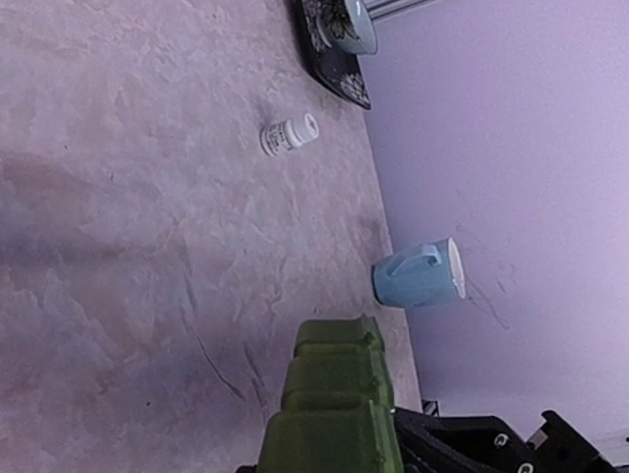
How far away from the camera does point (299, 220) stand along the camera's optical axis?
0.490 meters

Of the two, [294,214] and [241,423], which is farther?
[294,214]

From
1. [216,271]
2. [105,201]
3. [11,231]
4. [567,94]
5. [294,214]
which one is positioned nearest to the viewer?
[11,231]

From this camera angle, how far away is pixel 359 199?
67.0cm

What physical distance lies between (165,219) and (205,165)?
0.072 metres

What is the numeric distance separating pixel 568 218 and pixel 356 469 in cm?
76.0

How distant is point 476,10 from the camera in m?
0.792

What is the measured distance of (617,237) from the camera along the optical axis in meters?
0.669

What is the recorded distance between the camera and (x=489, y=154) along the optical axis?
2.539 ft

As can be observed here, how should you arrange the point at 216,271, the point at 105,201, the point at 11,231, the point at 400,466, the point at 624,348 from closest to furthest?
the point at 400,466, the point at 11,231, the point at 105,201, the point at 216,271, the point at 624,348

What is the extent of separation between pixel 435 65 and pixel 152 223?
68.7 cm

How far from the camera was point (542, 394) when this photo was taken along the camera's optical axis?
2.324ft

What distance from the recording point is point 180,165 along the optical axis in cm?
33.9

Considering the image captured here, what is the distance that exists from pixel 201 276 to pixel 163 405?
0.098m

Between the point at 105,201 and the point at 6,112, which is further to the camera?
the point at 105,201

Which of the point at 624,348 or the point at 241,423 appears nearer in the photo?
the point at 241,423

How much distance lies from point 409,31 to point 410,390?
2.109 ft

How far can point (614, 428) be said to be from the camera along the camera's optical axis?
0.646 m

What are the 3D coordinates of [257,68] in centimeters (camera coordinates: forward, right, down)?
(48.5, -6.0, -17.7)

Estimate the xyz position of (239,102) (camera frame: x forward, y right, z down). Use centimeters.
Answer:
(43.5, -7.0, -12.5)

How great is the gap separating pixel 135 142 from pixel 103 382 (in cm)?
15.6

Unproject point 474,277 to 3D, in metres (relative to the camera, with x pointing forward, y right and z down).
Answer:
(0.774, 0.269, 0.069)

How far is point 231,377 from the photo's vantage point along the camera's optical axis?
1.091 ft
